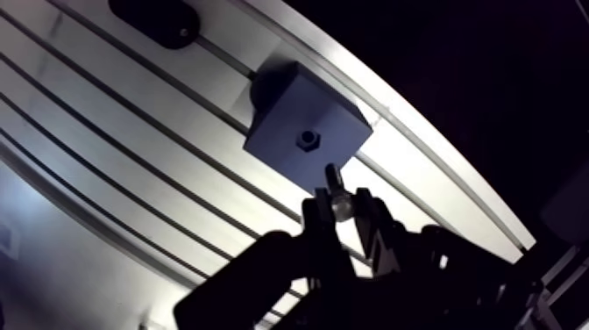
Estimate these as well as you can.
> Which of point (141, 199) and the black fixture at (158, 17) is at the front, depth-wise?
The black fixture at (158, 17).
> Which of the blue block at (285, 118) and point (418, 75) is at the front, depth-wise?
The blue block at (285, 118).
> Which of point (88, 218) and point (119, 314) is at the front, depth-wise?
Point (88, 218).
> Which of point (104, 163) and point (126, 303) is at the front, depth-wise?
Point (104, 163).
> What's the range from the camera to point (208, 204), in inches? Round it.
15 in.
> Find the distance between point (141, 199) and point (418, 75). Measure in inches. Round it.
39 in.
